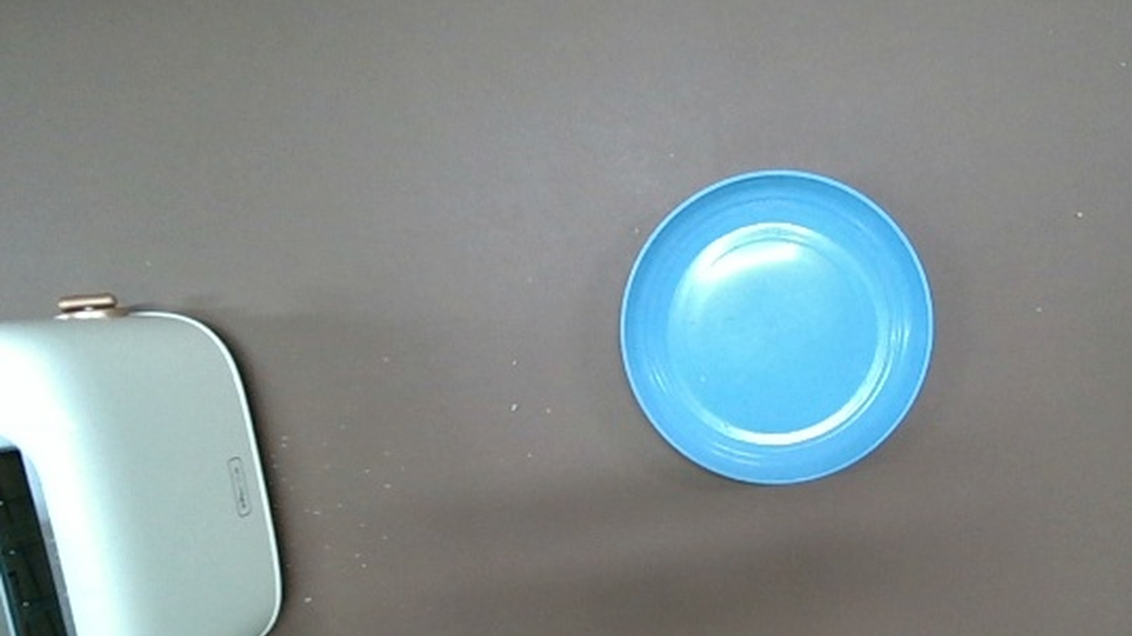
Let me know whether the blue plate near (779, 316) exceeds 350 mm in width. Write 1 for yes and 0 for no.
0
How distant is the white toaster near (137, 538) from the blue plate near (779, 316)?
Straight line: 38.4 cm.
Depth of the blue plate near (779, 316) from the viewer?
Looks like 53.3 cm.
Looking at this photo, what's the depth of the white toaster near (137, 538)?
Roughly 41.4 cm from the viewpoint.
